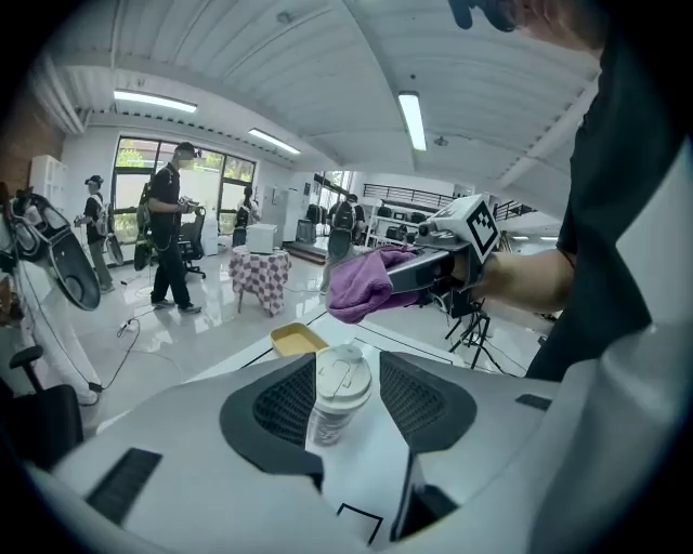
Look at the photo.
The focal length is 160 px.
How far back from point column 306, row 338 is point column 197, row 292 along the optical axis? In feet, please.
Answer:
4.4
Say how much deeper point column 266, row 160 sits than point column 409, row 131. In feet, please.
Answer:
7.2
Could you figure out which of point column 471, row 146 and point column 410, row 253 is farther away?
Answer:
point column 471, row 146
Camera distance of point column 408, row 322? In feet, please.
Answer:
8.0
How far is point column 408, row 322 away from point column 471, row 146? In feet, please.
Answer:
10.6
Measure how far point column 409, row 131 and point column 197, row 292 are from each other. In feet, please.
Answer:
12.1
